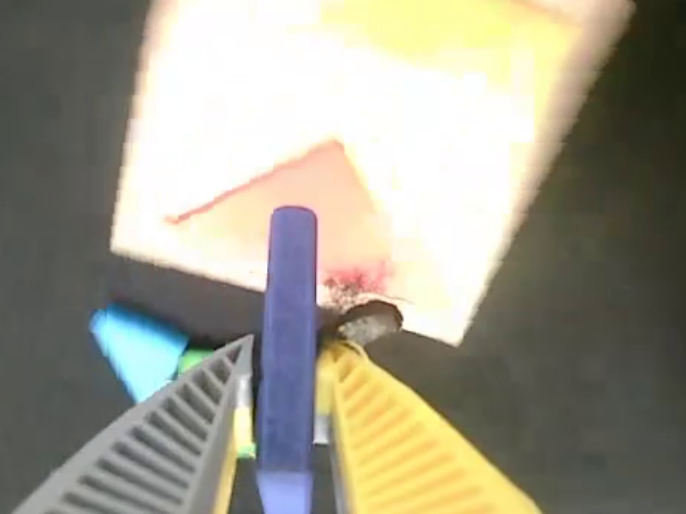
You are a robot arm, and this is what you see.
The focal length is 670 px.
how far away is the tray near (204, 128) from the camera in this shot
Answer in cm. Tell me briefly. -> Close to 21.3 cm.
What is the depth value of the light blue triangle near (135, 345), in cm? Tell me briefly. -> The light blue triangle near (135, 345) sits about 24.2 cm away.
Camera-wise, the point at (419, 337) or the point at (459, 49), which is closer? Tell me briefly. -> It's the point at (459, 49).
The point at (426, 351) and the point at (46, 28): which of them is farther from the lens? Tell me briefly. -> Farther: the point at (426, 351)
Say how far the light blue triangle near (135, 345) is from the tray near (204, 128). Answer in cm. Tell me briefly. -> Close to 8.4 cm.
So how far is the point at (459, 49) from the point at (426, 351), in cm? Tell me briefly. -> It comes to 10.1 cm.
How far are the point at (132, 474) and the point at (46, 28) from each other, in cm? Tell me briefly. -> They're about 16.5 cm apart.
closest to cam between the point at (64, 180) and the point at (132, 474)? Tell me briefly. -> The point at (132, 474), I think.
